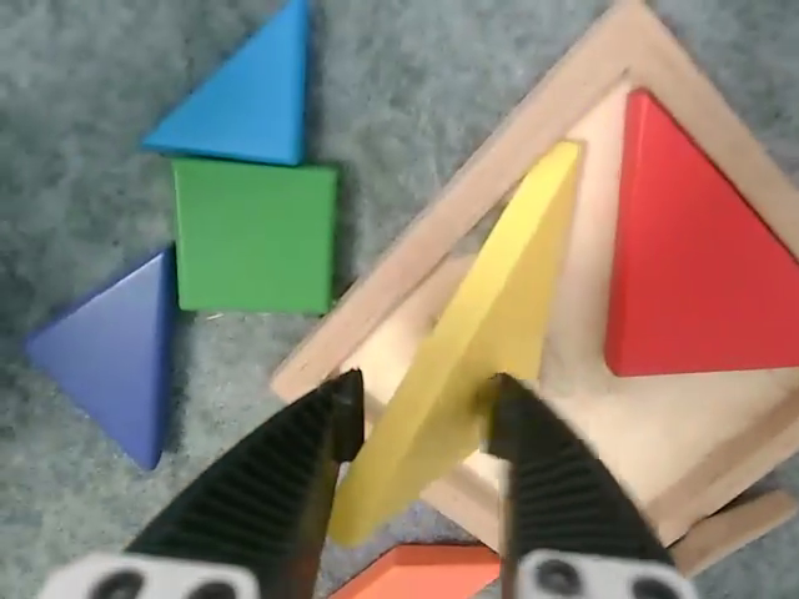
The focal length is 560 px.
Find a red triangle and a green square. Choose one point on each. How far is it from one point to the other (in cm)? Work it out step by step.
Red triangle: pixel (687, 262), depth ≈ 13.2 cm
Green square: pixel (252, 236), depth ≈ 12.8 cm
Gap in the image plane ≈ 10.0 cm
Depth gap = 13.2 − 12.8 = 0.4 cm
Total distance = √(gap in the image plane² + depth gap²) = √(10.0² + 0.4²) = 10.0 cm
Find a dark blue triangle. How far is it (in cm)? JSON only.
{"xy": [114, 351], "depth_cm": 14.0}
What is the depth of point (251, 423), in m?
0.158
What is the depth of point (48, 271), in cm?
14.1
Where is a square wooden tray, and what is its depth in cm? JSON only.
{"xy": [475, 201], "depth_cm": 12.9}
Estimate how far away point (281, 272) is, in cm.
13.2
